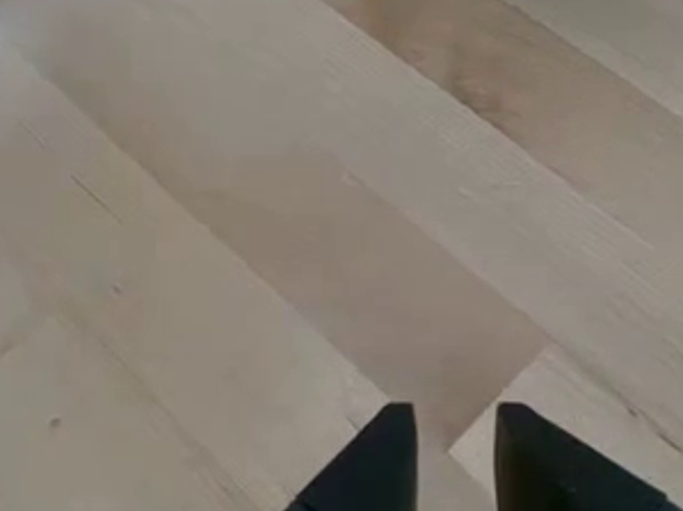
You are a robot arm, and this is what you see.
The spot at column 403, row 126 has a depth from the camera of 25.7 cm.
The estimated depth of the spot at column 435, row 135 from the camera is 25.4 cm.
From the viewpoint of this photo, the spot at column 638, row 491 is 7.2 cm away.
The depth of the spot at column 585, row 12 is 27.6 cm.
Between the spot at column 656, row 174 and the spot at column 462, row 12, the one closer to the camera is the spot at column 656, row 174.
